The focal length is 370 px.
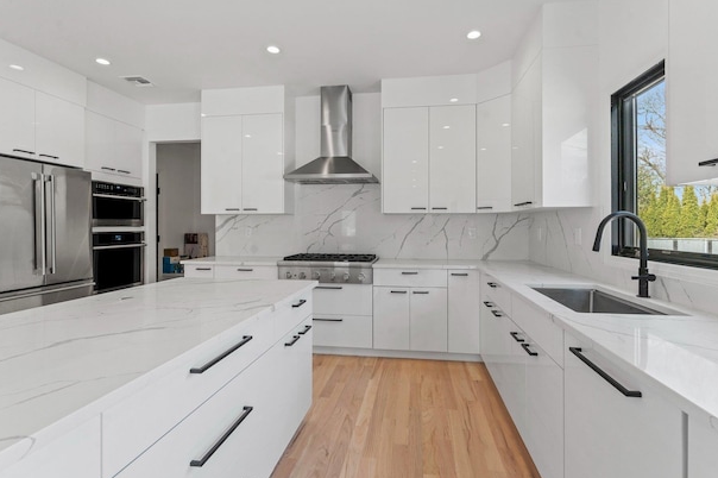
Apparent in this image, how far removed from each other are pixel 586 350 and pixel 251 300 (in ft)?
4.16

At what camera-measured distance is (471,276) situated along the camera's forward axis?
3194mm

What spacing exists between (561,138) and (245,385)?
7.61 ft

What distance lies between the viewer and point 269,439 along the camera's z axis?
61.9 inches

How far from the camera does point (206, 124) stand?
3.79 metres

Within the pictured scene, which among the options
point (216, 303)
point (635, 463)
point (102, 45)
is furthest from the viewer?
point (102, 45)

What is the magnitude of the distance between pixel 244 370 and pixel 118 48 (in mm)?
2909

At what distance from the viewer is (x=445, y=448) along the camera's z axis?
1.97 metres

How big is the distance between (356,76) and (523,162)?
1.70 meters

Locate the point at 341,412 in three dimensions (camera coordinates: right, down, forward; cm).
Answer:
(-11, 110, 236)

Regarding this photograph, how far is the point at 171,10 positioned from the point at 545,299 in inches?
110

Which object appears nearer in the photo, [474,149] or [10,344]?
[10,344]

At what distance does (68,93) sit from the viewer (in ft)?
10.8

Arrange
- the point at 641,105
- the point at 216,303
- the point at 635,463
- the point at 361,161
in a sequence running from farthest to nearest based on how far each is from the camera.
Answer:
the point at 361,161 → the point at 641,105 → the point at 216,303 → the point at 635,463

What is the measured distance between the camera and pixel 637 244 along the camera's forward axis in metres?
2.07

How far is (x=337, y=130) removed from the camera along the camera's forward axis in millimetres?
3725

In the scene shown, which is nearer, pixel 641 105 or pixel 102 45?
pixel 641 105

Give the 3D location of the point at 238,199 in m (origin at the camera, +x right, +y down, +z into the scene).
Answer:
(-1.23, -0.41, 3.79)

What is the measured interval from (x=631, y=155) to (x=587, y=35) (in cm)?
84

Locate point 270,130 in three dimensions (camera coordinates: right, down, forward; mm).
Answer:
(-878, -1079, 3697)

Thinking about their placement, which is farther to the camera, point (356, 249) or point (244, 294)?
point (356, 249)

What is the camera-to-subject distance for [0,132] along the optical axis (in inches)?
108

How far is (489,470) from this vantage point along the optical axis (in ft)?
5.88
